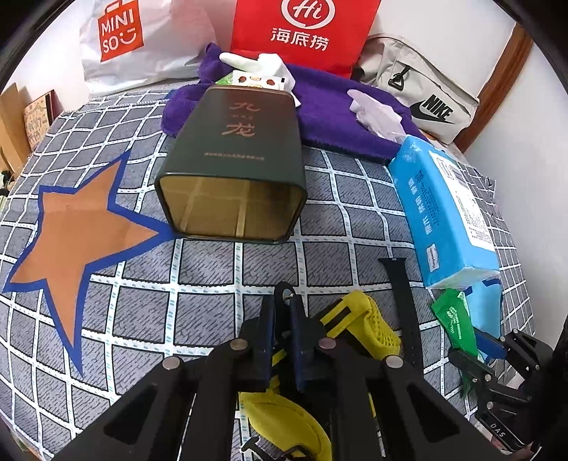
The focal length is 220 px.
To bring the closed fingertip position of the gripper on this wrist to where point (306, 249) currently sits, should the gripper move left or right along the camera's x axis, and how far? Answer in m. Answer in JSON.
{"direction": "right", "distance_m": 0.019}

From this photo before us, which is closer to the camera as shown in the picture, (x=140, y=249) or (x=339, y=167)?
(x=140, y=249)

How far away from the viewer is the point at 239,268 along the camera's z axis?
0.458 feet

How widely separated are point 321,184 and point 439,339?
18.2cm

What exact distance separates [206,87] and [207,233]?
0.186m

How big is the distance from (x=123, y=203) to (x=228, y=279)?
0.110 meters

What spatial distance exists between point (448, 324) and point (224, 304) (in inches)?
7.22

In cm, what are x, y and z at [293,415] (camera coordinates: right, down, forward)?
(0.6, 7.9, 8.0)

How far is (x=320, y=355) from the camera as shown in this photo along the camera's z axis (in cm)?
7.3

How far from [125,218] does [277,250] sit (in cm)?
12.1

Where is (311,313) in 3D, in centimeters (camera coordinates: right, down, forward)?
(2.0, 4.3, 13.6)

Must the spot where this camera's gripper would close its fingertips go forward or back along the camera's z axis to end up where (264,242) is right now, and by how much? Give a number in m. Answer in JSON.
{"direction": "forward", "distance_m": 0.021}

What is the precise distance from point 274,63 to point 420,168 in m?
0.215

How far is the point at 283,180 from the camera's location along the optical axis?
0.100 m

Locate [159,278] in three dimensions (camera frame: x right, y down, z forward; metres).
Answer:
(-0.078, 0.020, 0.124)

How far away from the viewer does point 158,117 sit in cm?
19.4

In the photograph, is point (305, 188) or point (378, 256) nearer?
point (305, 188)

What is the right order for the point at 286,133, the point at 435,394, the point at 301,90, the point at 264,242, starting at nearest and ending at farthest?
the point at 435,394, the point at 286,133, the point at 264,242, the point at 301,90

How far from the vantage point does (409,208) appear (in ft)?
0.639

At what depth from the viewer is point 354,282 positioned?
15.3 centimetres

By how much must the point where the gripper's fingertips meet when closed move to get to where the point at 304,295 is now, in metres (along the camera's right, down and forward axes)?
(0.016, -0.003, 0.010)

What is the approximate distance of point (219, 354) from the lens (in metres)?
0.070

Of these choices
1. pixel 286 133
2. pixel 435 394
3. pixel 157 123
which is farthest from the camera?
pixel 157 123

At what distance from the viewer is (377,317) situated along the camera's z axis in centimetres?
12.2

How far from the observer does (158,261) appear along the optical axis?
129mm

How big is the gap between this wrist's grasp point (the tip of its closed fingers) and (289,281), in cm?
1.8

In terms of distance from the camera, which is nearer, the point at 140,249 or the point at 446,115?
the point at 140,249
